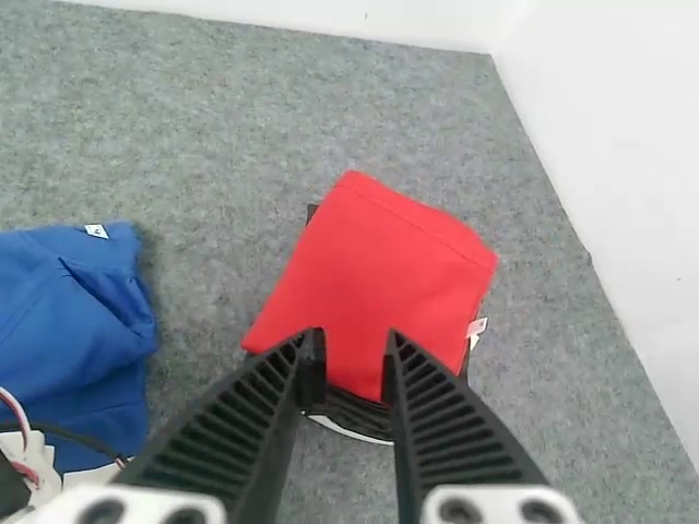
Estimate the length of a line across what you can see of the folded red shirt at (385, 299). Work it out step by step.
Physical size: about 13.4 cm
Opposite edges: (293, 256), (465, 337)
Apparent size = sqrt((465 - 293)^2 + (337 - 256)^2) = 190 px
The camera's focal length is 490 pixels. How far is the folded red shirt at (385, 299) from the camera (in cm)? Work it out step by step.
Distance from the camera = focal length * physical size / apparent size = 490 * 13.4 / 190 = 34.6 cm
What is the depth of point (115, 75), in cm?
43.1
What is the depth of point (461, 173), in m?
0.510
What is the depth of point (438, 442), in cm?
9.3
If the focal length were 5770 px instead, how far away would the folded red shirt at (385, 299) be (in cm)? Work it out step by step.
Distance from the camera = focal length * physical size / apparent size = 5770 * 13.4 / 190 = 406.9 cm
